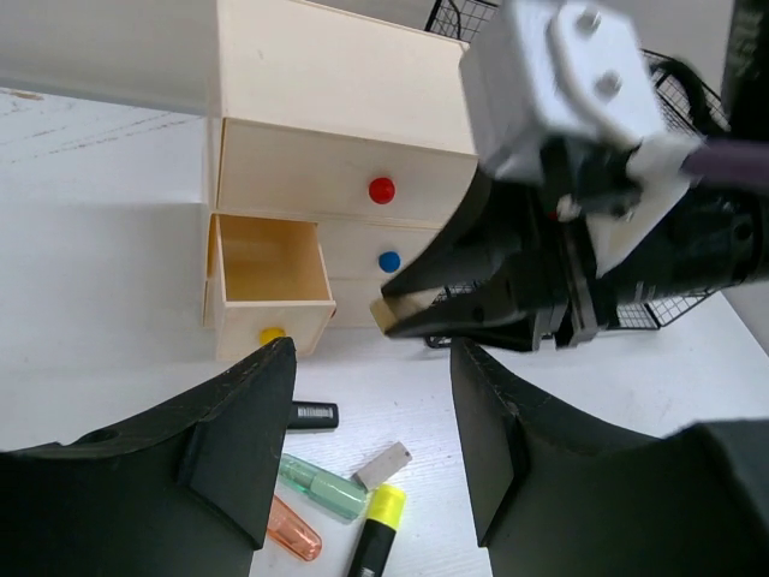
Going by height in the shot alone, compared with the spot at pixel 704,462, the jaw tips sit higher.
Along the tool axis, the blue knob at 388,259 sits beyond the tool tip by 20.2 centimeters.
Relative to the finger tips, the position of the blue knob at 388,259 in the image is higher.
